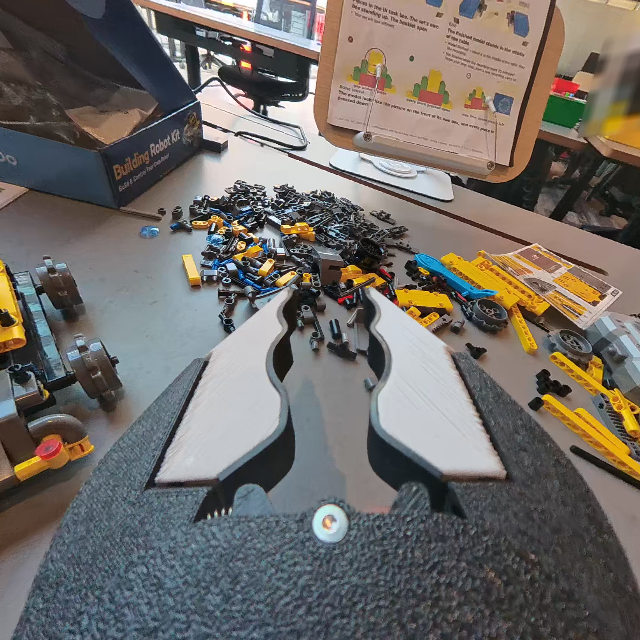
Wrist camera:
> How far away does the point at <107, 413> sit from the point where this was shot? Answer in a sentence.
In camera coordinates, the point at <107, 413> has a depth of 179 mm.
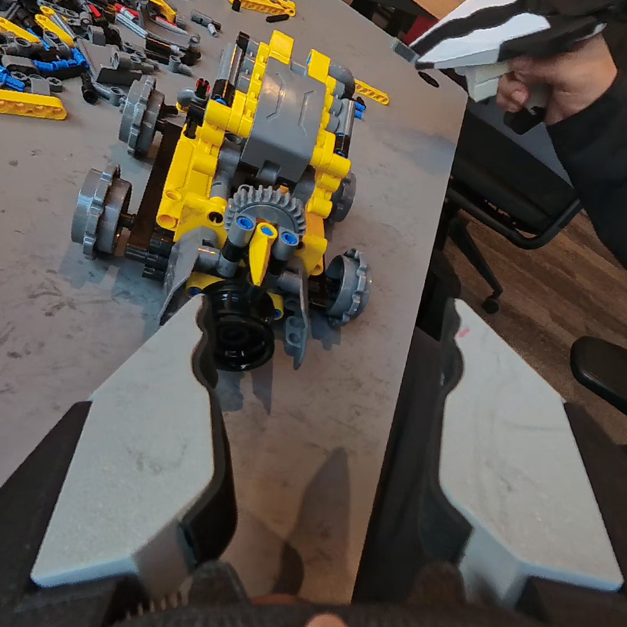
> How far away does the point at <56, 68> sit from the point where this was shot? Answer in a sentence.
In camera coordinates, the point at <56, 68> has a depth of 259 mm.
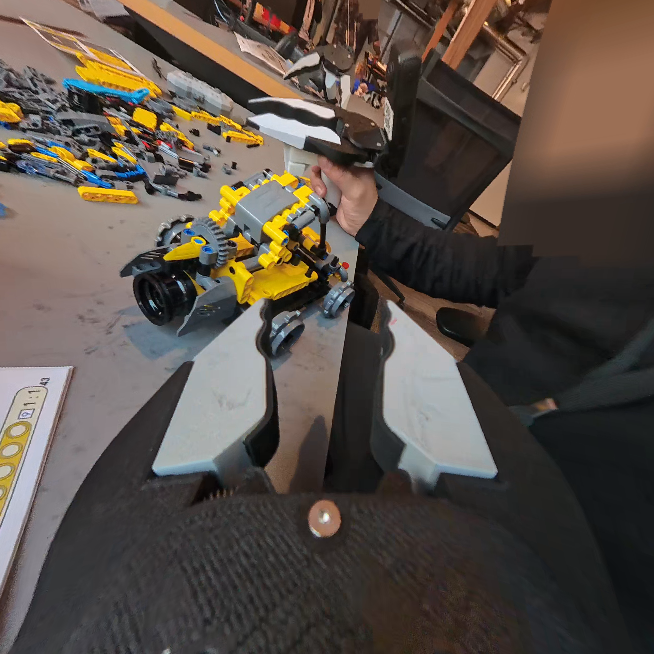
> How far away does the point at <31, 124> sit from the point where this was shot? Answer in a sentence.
In camera coordinates, the point at <31, 124> has a depth of 244 mm.
